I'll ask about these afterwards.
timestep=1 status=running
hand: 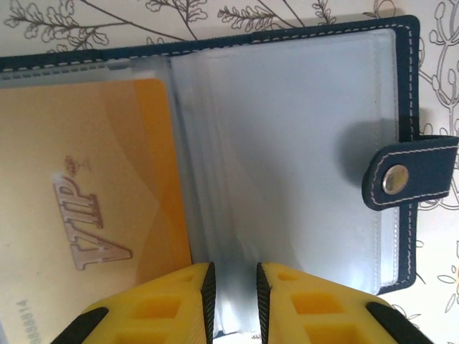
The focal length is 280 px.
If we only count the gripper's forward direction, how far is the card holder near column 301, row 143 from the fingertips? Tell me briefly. 1.8 cm in the pointing direction.
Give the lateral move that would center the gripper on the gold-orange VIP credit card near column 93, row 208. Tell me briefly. Close to 4.0 cm to the left.
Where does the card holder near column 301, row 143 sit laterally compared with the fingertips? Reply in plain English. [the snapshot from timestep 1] For the card holder near column 301, row 143: 2.1 cm to the right.
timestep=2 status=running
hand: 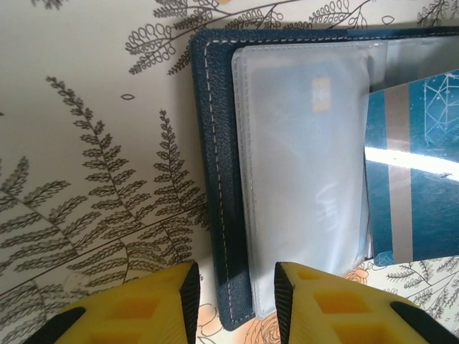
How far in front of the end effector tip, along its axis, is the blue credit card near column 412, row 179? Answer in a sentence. It's 3.1 cm.
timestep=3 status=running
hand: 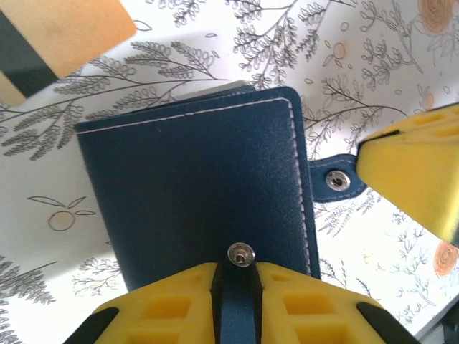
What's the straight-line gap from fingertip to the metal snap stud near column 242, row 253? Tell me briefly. My estimate: 0.7 cm.
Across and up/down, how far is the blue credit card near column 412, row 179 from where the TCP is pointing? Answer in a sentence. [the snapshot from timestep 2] That's 7.2 cm to the right and 2.0 cm up.
